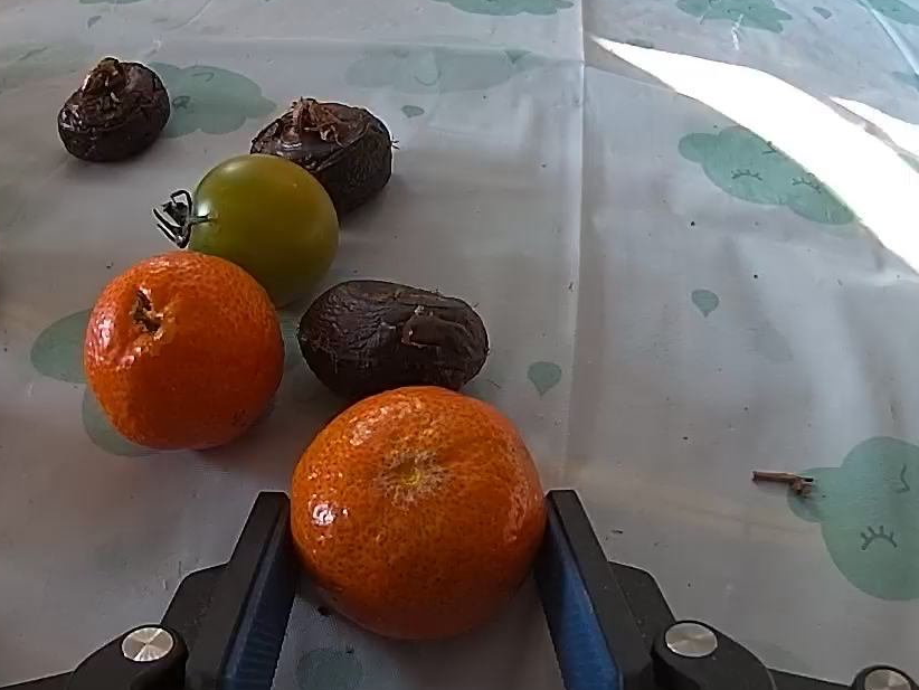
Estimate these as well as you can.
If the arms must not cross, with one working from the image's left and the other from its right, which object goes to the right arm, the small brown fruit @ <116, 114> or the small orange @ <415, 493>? the small orange
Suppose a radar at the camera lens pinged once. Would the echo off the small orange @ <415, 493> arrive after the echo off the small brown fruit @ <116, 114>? no
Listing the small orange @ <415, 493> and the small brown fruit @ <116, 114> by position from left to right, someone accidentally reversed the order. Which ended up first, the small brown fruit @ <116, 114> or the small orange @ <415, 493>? the small orange
